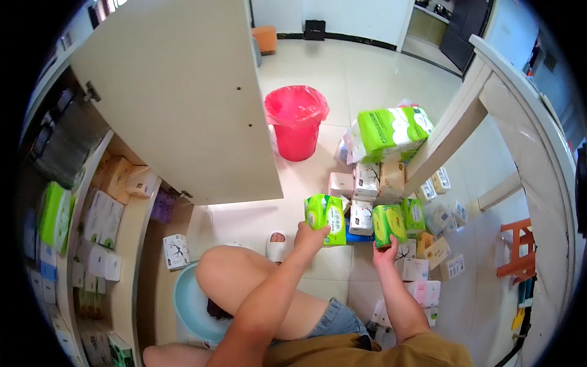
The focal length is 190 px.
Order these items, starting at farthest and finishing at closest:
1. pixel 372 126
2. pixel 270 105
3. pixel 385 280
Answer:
pixel 270 105
pixel 372 126
pixel 385 280

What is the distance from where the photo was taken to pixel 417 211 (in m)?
0.637

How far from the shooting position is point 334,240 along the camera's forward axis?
1.496 feet

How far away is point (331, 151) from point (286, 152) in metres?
0.231

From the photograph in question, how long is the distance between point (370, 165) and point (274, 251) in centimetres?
48.4

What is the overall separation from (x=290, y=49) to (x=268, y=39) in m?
0.285

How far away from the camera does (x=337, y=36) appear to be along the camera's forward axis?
152.4 centimetres

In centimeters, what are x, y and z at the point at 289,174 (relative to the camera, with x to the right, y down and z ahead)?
(-6.5, -7.6, 85.9)

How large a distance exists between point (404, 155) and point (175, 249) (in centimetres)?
89.8

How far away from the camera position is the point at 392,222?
539 mm

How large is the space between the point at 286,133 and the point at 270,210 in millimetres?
328

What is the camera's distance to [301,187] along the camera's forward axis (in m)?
0.831

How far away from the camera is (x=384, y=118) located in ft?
1.678

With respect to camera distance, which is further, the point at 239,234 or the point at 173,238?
the point at 239,234

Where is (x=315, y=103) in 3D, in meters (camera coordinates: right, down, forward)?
(0.047, -0.347, 0.688)

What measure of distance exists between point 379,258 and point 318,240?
0.235 metres

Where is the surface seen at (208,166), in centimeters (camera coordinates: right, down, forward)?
(-26.1, -6.6, 46.7)

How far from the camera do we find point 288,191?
82.3 cm

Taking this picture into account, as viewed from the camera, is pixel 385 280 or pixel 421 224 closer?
pixel 385 280

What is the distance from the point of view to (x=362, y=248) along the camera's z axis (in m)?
0.726

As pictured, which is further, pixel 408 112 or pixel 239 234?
pixel 239 234

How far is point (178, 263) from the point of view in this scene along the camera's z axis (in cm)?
52.6

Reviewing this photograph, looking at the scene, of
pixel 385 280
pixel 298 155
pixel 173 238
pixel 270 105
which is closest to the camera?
pixel 385 280
